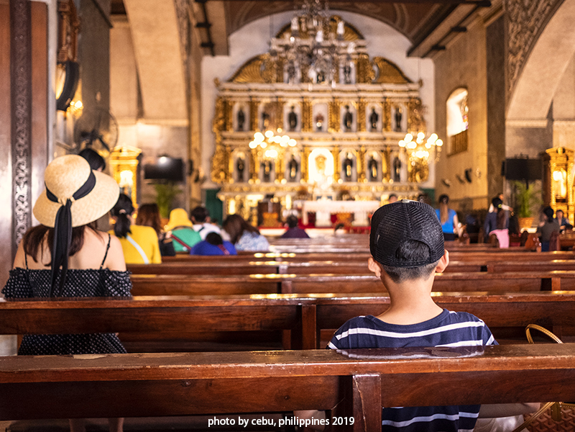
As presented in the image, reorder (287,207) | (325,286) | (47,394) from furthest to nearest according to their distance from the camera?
1. (287,207)
2. (325,286)
3. (47,394)

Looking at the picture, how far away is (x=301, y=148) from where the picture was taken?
17491 millimetres

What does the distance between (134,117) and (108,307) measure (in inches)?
466

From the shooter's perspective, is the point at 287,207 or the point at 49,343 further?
the point at 287,207

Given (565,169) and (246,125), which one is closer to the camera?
(565,169)

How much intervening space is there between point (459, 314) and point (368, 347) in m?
0.25

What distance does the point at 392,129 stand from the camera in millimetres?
17776

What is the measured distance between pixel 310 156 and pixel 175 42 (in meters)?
7.93

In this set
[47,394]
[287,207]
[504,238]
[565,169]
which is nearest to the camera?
[47,394]

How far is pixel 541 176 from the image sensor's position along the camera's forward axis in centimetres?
1255

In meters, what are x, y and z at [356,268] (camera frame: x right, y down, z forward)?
(0.49, 0.37, 3.68)

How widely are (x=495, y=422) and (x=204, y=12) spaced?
1388cm

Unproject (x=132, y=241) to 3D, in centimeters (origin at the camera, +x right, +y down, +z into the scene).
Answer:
(-121, 20, 405)

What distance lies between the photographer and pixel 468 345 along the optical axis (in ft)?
4.33

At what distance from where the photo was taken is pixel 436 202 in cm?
1707

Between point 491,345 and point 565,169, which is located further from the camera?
point 565,169

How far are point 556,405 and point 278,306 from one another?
102cm

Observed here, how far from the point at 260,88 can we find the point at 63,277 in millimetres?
15647

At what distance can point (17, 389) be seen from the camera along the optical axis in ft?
3.73

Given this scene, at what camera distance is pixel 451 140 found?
16638mm

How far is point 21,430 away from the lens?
2340mm

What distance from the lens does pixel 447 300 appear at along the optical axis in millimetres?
2125

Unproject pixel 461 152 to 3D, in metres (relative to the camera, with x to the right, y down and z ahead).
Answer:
(5.19, -1.90, 15.59)
